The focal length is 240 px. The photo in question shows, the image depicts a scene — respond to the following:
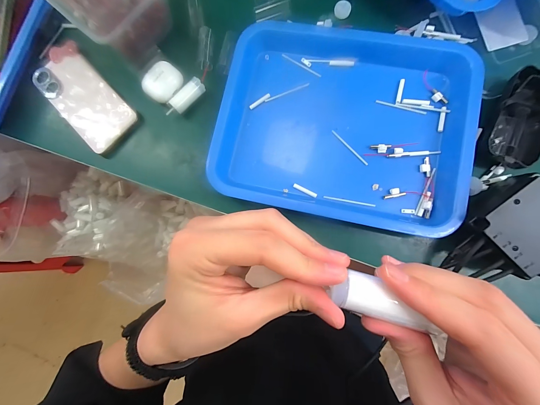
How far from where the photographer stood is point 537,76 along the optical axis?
0.257 m

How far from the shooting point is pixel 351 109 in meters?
0.309

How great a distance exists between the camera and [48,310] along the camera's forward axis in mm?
1086

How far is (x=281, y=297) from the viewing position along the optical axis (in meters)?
0.123

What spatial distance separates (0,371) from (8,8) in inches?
57.83

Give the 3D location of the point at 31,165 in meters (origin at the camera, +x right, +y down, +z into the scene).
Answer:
(-0.633, -0.098, 0.628)

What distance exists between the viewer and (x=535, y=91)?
0.843 ft

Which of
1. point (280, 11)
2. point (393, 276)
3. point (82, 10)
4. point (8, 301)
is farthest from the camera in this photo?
point (8, 301)

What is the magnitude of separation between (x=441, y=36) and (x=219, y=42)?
0.273 metres

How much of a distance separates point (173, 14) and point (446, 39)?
351 millimetres

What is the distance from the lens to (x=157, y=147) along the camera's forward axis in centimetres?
32.2

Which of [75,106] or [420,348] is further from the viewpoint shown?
[75,106]

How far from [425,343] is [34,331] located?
5.181ft

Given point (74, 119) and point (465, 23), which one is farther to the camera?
point (74, 119)

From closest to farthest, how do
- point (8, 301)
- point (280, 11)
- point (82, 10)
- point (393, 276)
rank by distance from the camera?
1. point (393, 276)
2. point (82, 10)
3. point (280, 11)
4. point (8, 301)

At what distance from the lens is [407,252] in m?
0.273

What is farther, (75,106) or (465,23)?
(75,106)

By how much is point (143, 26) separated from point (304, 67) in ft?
0.765

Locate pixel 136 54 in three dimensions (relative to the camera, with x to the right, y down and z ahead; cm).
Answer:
(-18.3, -20.3, 32.5)

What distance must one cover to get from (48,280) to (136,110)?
1.190 metres

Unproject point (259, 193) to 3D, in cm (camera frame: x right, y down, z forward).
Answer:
(-1.3, -1.1, 28.8)

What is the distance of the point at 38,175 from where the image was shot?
665 millimetres

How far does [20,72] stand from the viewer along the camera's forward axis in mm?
336
